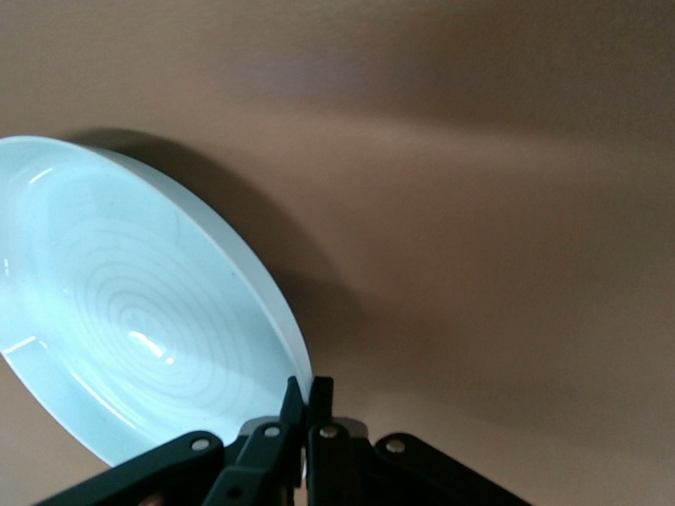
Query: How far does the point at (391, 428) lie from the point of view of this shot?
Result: I'd say 7.2 in.
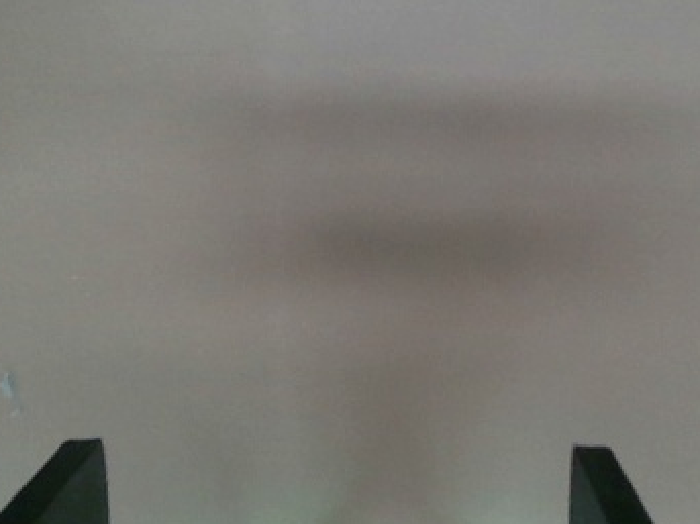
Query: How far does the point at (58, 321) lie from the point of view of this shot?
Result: I'd say 25.0 in.
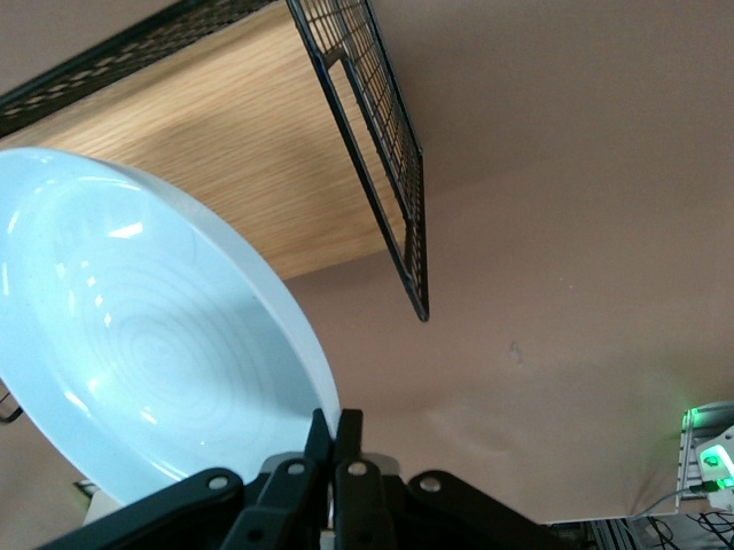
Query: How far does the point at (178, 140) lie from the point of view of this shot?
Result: I'd say 10.2 in.
